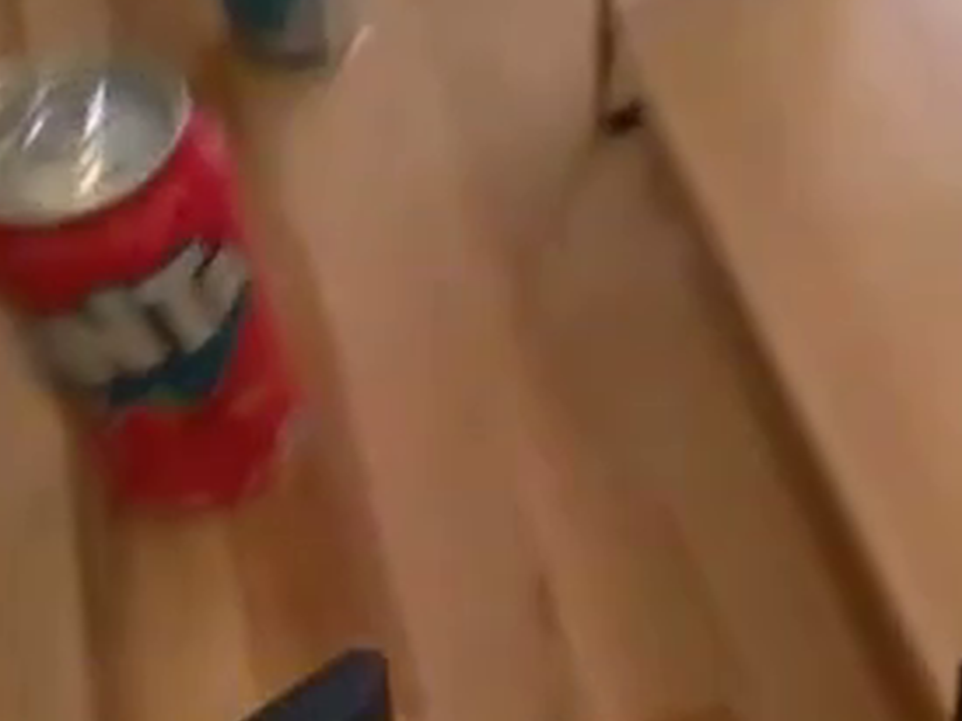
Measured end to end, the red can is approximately 4.8 inches.
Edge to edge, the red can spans 2.2 inches.
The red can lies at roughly 9.5 inches from the camera.
